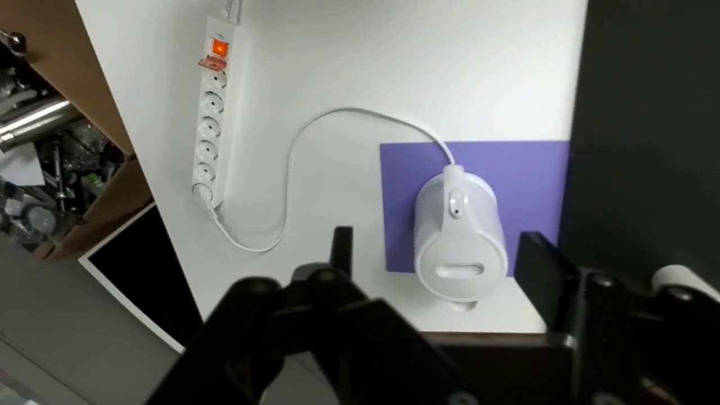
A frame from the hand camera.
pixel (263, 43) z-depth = 0.639 meters
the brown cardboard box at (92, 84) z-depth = 1.090 meters
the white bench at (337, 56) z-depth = 0.630 meters
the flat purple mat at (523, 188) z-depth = 0.667 meters
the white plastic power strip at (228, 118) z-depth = 0.682 meters
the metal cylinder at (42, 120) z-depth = 1.043 meters
